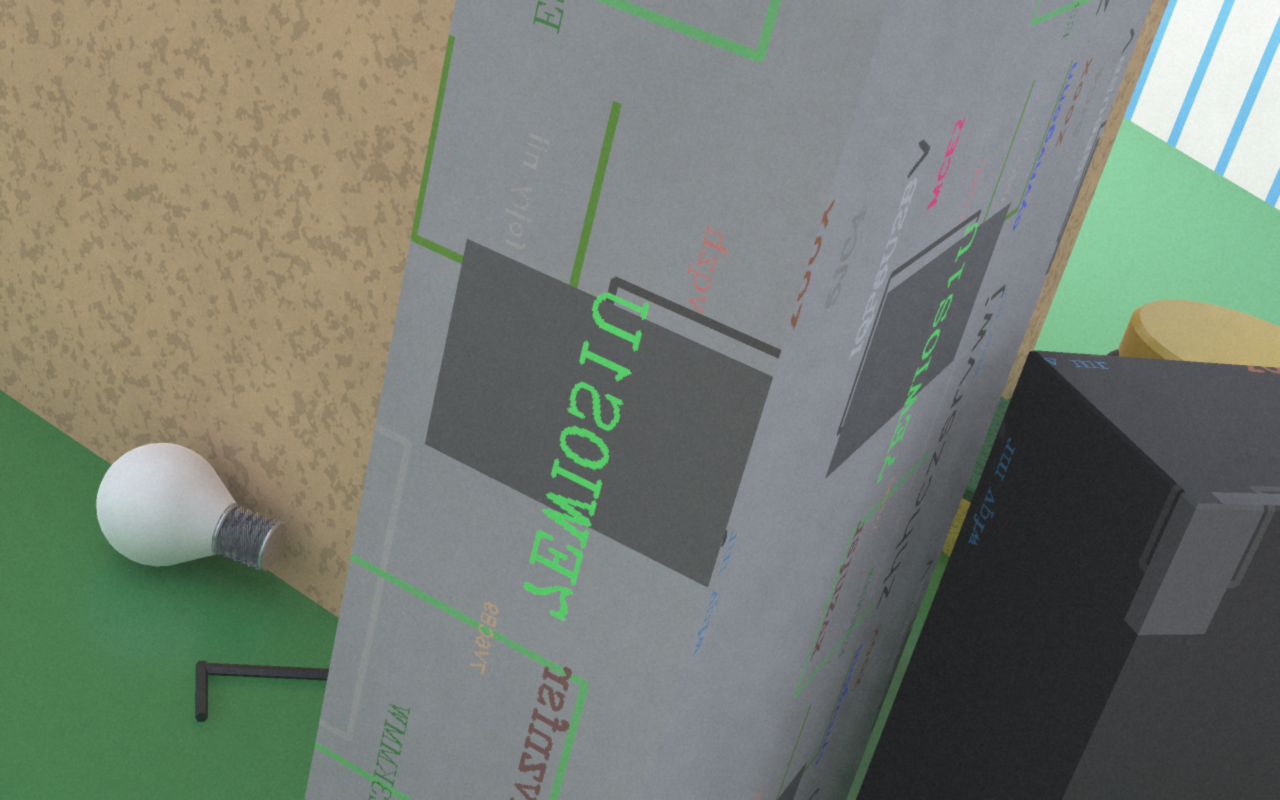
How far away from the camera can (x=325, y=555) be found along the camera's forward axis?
1.689 ft

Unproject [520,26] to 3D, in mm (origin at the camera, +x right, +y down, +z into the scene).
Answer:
(-16, -51, 226)

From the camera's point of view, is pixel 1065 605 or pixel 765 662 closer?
pixel 765 662

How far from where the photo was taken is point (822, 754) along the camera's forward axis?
1.315 feet

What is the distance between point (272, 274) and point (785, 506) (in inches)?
10.82

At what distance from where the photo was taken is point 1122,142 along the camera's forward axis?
4.239 ft

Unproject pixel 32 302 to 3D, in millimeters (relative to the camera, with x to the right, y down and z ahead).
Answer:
(-209, -34, 565)

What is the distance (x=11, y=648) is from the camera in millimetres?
470

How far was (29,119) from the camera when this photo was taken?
0.540 meters

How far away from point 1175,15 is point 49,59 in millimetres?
1025

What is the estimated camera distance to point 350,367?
0.487 metres

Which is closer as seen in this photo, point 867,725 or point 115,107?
point 867,725

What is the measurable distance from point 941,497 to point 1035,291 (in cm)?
5.4

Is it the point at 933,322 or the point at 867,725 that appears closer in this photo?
the point at 933,322

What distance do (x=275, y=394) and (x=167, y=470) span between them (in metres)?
0.040

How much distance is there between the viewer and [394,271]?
467 millimetres

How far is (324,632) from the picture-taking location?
511mm
